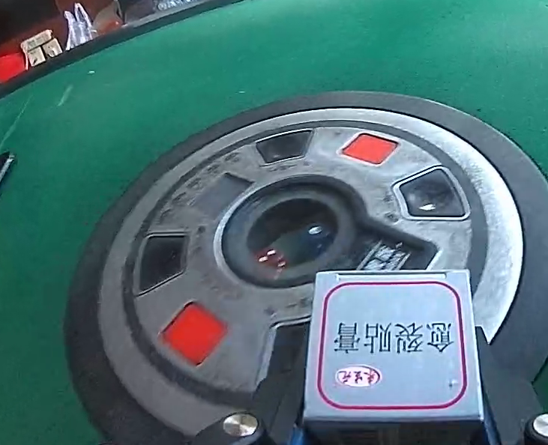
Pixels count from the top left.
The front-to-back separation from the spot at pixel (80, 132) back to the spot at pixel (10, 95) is 165 millimetres.
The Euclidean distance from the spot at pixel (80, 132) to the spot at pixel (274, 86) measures 165 millimetres.
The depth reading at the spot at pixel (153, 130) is 311 millimetres.
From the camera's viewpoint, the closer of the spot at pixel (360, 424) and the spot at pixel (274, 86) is the spot at pixel (360, 424).
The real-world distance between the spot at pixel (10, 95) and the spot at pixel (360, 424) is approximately 600 millimetres.
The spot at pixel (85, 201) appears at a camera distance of 272 millimetres.
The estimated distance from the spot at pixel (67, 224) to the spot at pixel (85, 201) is 19 millimetres.
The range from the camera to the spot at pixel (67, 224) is 261 millimetres.
